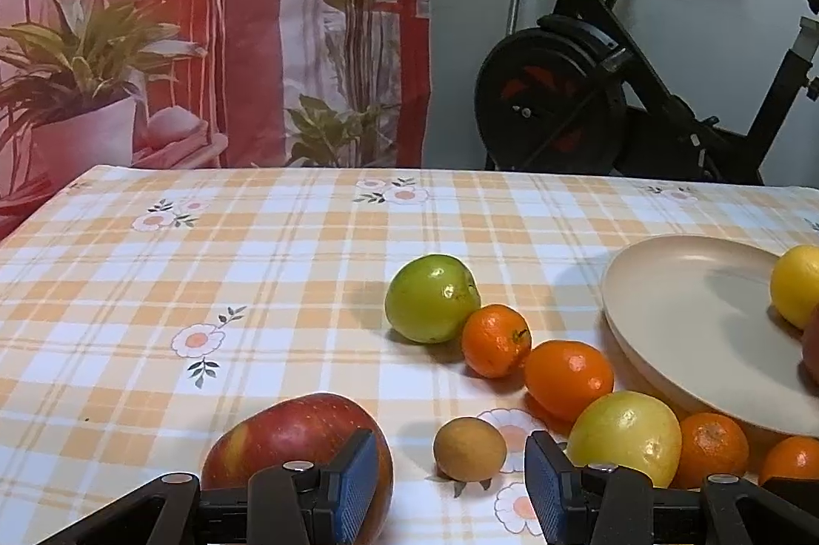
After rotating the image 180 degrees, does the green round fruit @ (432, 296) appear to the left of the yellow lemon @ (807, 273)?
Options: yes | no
no
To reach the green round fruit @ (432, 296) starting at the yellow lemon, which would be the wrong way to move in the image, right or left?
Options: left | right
right
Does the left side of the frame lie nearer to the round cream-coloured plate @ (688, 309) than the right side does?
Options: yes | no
no
